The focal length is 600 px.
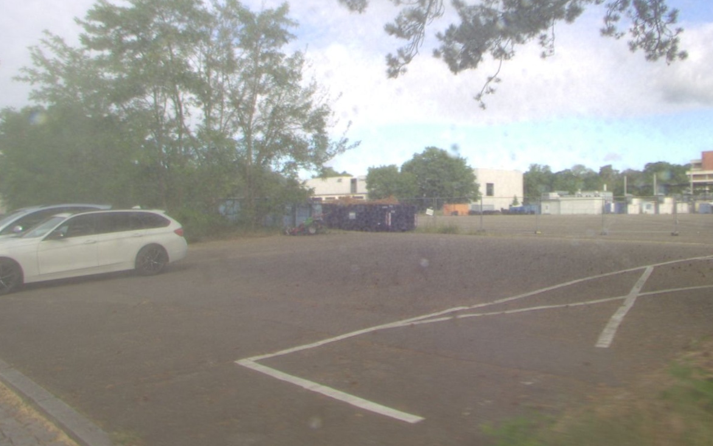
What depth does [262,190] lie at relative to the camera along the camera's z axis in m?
26.2

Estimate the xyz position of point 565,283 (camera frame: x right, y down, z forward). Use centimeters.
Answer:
(360, 99, 1004)

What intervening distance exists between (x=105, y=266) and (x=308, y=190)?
46.2ft

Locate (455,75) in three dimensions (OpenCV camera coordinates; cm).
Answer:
(179, -256, 1060)

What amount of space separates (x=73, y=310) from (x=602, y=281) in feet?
28.1

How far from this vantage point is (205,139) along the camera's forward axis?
2249cm

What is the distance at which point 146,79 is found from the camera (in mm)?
20228

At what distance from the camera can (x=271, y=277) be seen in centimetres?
1228

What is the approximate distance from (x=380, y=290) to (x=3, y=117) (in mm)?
18103

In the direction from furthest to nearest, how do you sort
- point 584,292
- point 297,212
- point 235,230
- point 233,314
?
1. point 297,212
2. point 235,230
3. point 584,292
4. point 233,314

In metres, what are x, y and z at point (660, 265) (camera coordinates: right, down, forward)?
(6.47, 0.88, 12.25)

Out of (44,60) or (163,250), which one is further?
(44,60)

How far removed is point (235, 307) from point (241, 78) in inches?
629

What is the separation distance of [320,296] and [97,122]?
15.5m

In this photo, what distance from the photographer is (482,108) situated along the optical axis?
36.4ft

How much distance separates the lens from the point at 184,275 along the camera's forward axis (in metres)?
13.3

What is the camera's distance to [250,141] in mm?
26270

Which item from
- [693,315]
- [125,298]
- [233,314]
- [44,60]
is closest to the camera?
[693,315]

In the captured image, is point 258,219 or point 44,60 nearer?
point 44,60

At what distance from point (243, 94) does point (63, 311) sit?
20599mm

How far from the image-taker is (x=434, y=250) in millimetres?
16902

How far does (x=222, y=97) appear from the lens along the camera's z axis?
24.5m

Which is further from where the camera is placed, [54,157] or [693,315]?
[54,157]
